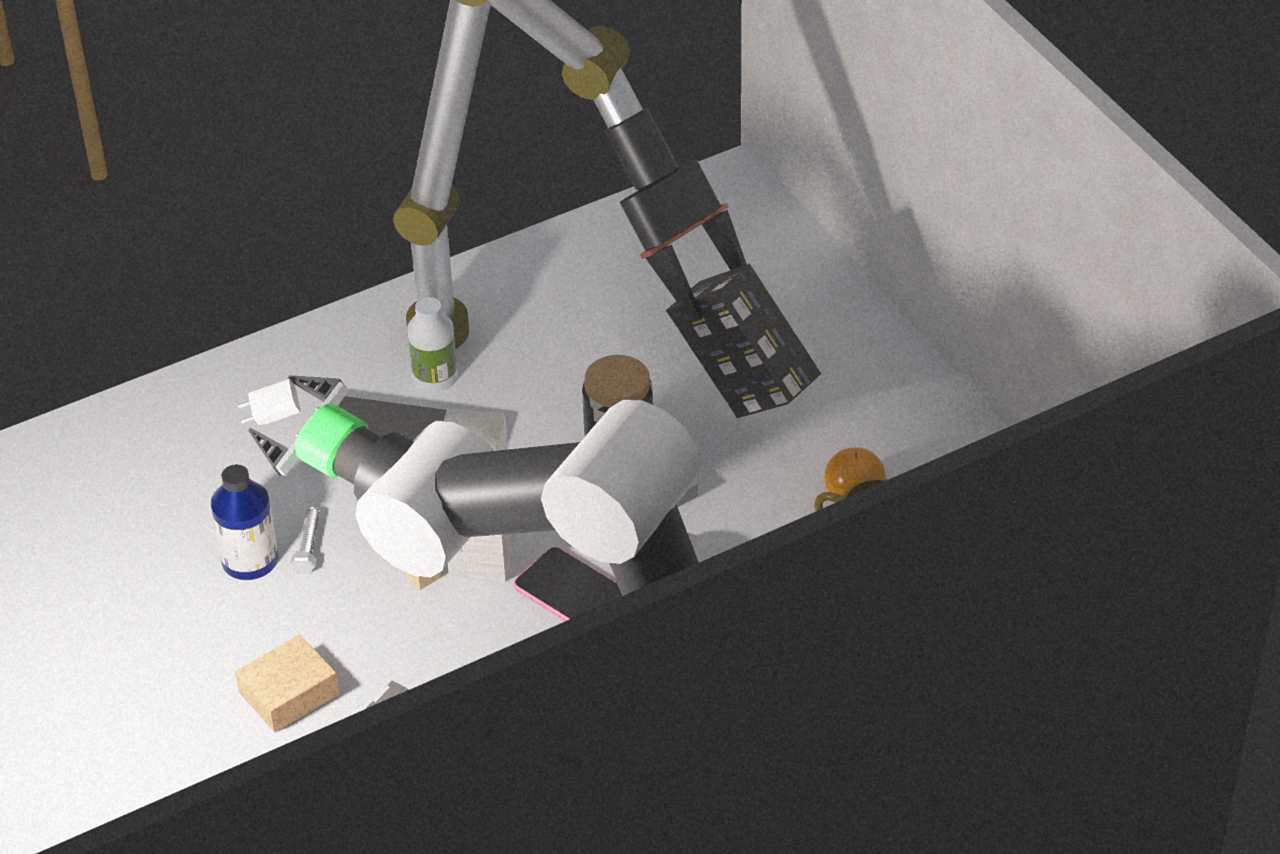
* **viewer distance to the box at (287,683):** 3.1m.
* **the plug at (272,402) z-depth:** 3.0m.
* **the bottle at (243,525) to the plug at (272,402) straight line:** 0.2m.
* **the bottle at (243,525) camera depth:** 3.2m.
* **the bolt at (306,545) depth estimate:** 3.3m.
* **the spot at (1262,744) distance from viewpoint:** 4.1m.
* **range to the spot at (565,613):** 3.2m.
